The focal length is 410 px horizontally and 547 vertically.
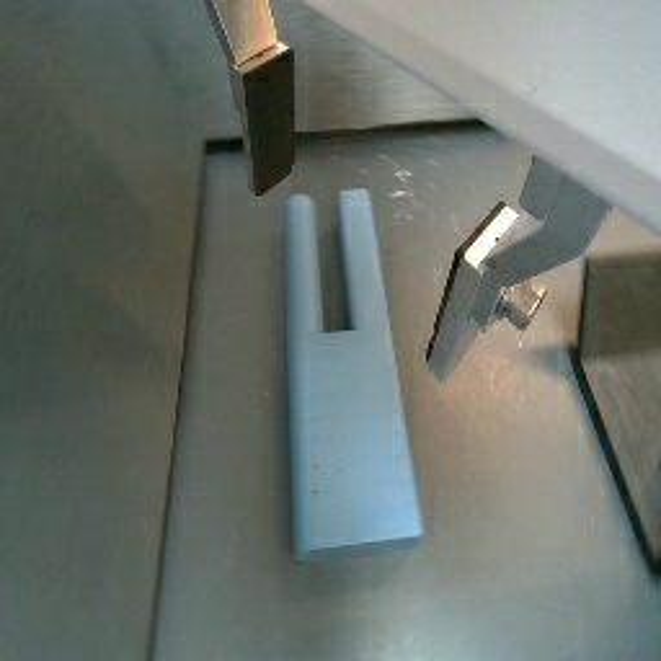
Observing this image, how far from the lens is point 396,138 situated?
29.0cm

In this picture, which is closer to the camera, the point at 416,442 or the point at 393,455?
the point at 393,455

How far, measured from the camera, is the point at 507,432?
0.197m

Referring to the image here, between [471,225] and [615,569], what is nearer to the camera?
[615,569]

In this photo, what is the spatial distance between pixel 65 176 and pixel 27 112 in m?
0.026

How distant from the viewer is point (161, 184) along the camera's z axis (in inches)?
9.21

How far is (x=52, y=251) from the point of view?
17.2 cm

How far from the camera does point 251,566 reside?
173 millimetres

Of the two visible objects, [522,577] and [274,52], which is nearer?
[274,52]

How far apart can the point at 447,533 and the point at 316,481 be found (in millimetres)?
62

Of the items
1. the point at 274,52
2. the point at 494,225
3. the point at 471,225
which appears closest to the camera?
the point at 494,225

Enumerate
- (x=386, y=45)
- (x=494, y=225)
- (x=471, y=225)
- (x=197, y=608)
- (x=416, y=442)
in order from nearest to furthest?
(x=386, y=45) → (x=494, y=225) → (x=197, y=608) → (x=416, y=442) → (x=471, y=225)

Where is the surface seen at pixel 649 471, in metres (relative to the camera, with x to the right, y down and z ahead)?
(0.148, 0.047, 0.182)

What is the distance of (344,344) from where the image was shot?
0.642 feet

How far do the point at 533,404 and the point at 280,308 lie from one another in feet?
0.454

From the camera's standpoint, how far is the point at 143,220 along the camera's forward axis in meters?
0.215

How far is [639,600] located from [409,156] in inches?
8.75

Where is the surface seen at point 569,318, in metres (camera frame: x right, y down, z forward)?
(0.138, -0.006, 0.225)

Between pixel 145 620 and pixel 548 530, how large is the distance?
6.76 inches

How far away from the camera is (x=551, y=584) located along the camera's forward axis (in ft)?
0.554

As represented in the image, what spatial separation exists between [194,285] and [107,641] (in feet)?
0.458

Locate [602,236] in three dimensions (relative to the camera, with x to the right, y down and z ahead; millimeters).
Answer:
(175, -45, 250)

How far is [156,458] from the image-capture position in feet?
0.590
